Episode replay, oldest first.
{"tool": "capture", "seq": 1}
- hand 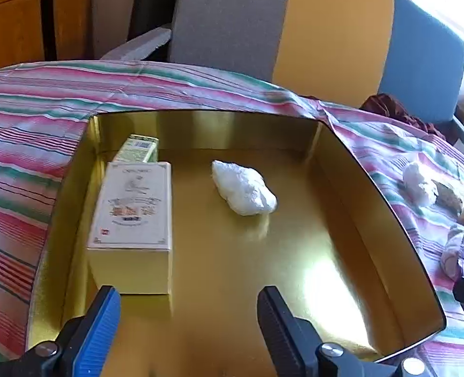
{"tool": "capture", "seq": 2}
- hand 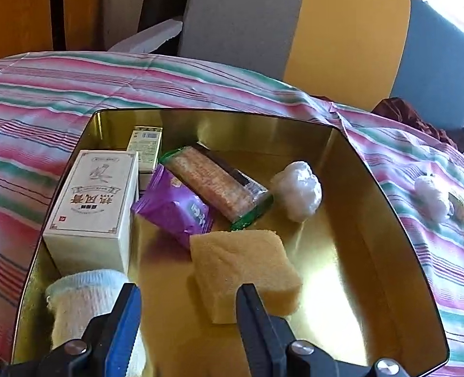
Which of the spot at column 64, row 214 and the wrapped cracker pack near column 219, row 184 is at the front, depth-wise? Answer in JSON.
{"value": "spot at column 64, row 214"}
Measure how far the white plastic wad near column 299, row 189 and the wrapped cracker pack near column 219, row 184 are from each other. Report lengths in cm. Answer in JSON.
{"value_cm": 7.2}
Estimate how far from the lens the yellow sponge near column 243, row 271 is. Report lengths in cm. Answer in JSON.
{"value_cm": 18.2}
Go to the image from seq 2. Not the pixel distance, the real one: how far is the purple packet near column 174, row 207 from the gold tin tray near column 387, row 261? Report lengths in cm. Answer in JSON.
{"value_cm": 19.5}
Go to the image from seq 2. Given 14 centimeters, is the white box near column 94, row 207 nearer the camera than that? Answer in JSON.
{"value": false}
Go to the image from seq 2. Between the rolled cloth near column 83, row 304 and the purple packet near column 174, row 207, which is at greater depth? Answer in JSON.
{"value": "purple packet"}
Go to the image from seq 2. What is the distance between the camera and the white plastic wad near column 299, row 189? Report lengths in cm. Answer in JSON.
{"value_cm": 25.9}
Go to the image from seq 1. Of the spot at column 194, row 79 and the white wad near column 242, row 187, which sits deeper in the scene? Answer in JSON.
{"value": "spot at column 194, row 79"}
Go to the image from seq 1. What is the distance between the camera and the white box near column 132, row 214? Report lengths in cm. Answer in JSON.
{"value_cm": 18.7}
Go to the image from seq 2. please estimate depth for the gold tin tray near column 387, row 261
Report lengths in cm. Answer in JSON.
{"value_cm": 24.0}
